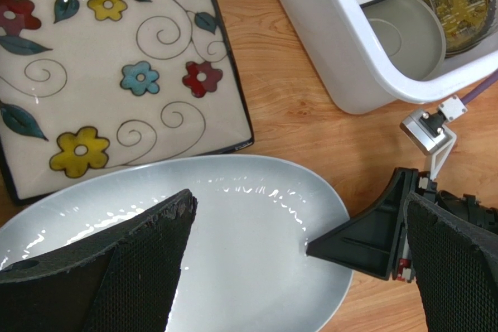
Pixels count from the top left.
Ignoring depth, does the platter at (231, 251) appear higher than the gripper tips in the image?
No
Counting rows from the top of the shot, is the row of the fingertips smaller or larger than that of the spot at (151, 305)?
Smaller
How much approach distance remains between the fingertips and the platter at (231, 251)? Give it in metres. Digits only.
0.071
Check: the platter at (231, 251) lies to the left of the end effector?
Yes
